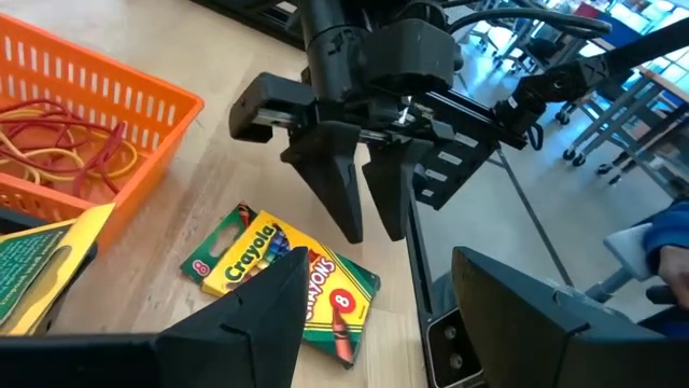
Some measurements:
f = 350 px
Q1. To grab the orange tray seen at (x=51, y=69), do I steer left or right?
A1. left

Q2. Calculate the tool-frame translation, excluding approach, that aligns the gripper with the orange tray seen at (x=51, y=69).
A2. left: 201 mm, up: 57 mm

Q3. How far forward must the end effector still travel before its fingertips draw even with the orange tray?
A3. 140 mm

